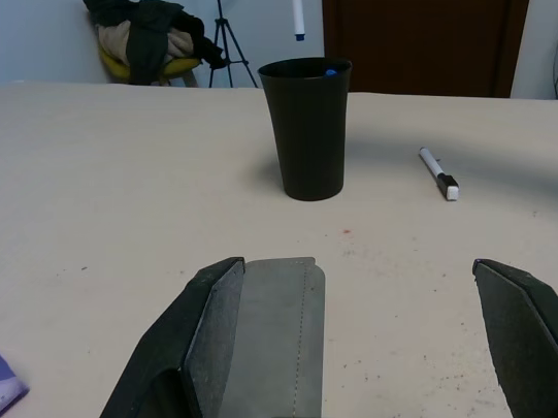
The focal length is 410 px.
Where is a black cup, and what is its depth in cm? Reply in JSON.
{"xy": [305, 89], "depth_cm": 31.3}
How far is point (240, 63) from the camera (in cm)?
221.5
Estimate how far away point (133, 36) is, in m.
1.42
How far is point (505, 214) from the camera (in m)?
0.34
